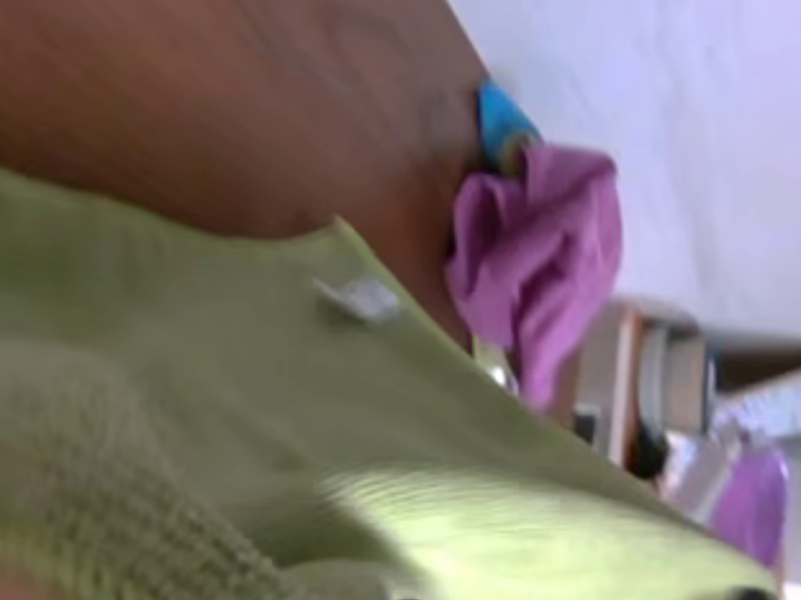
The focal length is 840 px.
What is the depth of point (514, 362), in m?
0.676
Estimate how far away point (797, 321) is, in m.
1.331
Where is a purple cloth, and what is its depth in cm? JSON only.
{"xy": [540, 219], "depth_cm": 59.5}
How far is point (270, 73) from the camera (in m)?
0.393
